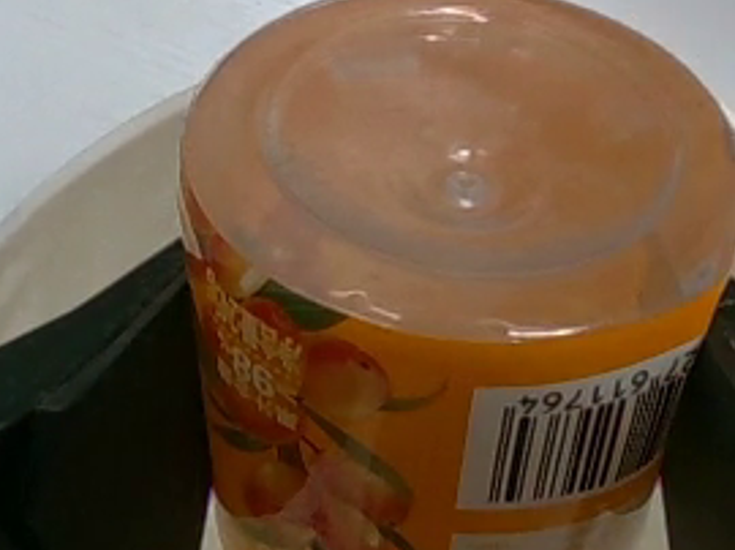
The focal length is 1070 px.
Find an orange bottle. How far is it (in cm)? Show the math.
Location: (461, 197)
Edges: (202, 363), (690, 363)
Apparent size = 690 - 202 = 488 px
True size ≈ 4.9 cm
Distance from the camera = focal length × true size / apparent size = 1070 × 4.9 / 488 = 10.7 cm
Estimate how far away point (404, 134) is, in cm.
11.0
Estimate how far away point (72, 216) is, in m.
0.170
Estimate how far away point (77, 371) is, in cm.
9.4
